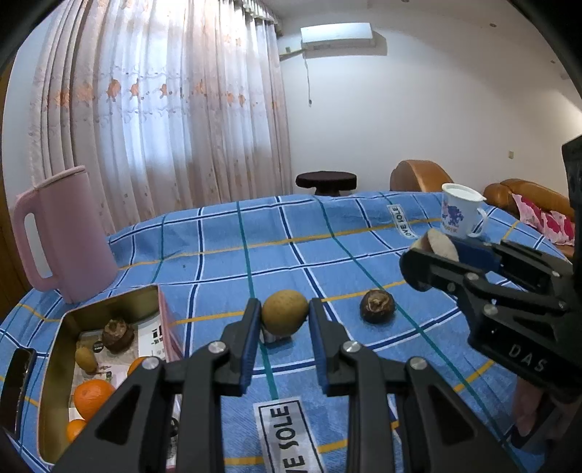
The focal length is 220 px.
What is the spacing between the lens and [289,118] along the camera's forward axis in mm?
2256

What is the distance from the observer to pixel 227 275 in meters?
0.309

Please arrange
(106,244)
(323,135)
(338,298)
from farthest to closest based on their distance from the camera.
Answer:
(323,135), (106,244), (338,298)

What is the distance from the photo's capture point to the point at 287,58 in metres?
1.899

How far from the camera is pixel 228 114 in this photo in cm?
140.6

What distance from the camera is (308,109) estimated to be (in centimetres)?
216.3

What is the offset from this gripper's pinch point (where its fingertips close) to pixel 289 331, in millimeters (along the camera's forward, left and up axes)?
(-20, -3, -8)

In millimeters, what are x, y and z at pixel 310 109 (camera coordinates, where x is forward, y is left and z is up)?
(2160, -287, 1585)

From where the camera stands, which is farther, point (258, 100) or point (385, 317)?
point (258, 100)

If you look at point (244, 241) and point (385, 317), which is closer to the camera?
point (385, 317)

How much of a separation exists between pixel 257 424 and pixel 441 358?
168 mm

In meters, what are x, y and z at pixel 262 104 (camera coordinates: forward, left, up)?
(1.792, 0.213, 1.370)

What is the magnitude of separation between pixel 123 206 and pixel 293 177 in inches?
79.38

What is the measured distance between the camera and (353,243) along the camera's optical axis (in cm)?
36.3

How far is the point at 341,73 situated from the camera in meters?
1.853

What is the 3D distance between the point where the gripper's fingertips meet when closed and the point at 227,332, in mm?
47

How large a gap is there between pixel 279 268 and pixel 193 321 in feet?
0.462

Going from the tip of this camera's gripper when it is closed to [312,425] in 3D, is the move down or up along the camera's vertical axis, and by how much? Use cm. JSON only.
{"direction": "down", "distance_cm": 9.1}

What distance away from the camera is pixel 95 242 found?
0.274m

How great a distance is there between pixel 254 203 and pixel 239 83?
1.655 m

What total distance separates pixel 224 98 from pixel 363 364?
68.60 inches

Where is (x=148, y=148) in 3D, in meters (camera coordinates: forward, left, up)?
(0.933, 0.726, 0.534)

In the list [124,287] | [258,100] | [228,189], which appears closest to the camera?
[124,287]

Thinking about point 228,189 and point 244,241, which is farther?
point 228,189

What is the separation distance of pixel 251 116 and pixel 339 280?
1.938m

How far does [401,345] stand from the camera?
175 mm

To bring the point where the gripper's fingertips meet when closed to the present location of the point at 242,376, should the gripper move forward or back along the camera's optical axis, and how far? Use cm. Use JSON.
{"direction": "back", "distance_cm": 6.2}
